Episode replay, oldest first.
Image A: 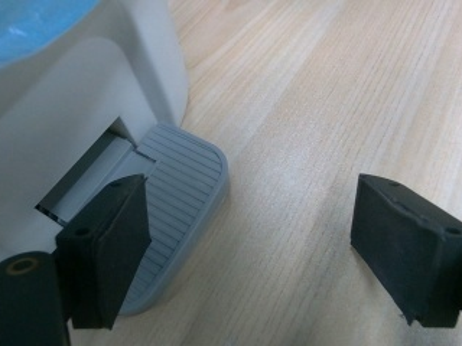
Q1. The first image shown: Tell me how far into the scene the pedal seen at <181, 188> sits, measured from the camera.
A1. 11.6 cm or so.

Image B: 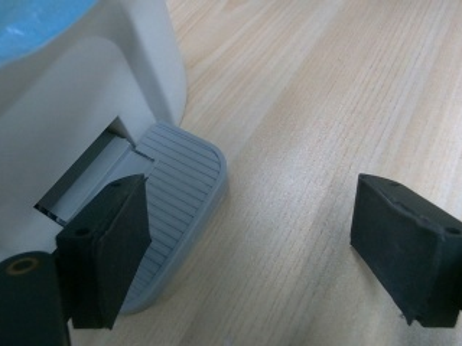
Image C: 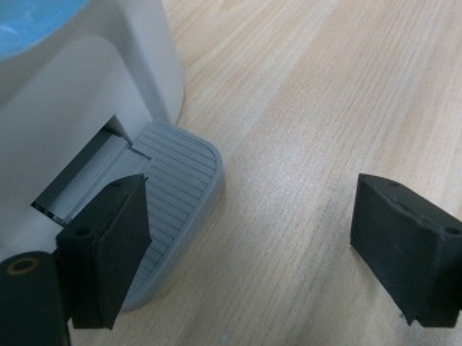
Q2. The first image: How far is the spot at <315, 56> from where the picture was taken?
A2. 16.5 cm, roughly.

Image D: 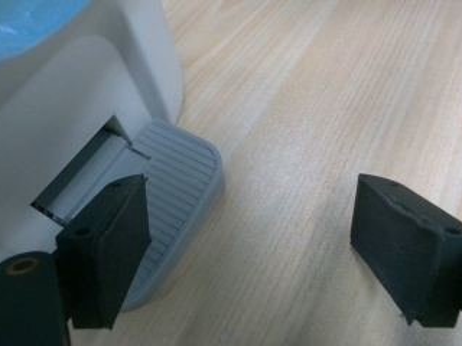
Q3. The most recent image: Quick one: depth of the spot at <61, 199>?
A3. The depth is 10.3 cm.

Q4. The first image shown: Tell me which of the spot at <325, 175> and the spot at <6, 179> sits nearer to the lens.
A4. The spot at <6, 179> sits closer.

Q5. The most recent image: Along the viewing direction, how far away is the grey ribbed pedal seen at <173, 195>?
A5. I'd say 11.6 cm.

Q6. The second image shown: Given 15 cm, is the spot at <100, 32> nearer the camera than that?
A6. yes

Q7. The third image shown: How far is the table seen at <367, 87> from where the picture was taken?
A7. Somewhere near 14.7 cm.

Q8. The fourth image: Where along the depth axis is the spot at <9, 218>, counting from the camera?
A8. Approximately 9.0 cm.

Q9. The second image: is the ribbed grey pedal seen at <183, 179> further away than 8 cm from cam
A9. yes

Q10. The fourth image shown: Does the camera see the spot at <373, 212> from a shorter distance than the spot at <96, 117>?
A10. yes

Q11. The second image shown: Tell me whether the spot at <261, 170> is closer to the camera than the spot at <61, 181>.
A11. no

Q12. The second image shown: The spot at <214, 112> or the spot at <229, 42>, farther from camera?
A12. The spot at <229, 42> is farther.

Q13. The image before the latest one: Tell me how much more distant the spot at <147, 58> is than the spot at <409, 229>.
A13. Approximately 4.3 cm.

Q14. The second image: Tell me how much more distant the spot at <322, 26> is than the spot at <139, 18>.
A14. The spot at <322, 26> is 7.5 cm farther back.

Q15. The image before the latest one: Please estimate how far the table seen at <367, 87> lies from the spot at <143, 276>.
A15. Somewhere around 12.7 cm.

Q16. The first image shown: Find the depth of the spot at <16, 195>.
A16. Its depth is about 8.8 cm.

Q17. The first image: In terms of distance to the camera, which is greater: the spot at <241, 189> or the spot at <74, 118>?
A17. That's the spot at <241, 189>.

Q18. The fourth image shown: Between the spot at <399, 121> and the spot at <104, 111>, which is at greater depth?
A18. The spot at <399, 121>, it's more distant.

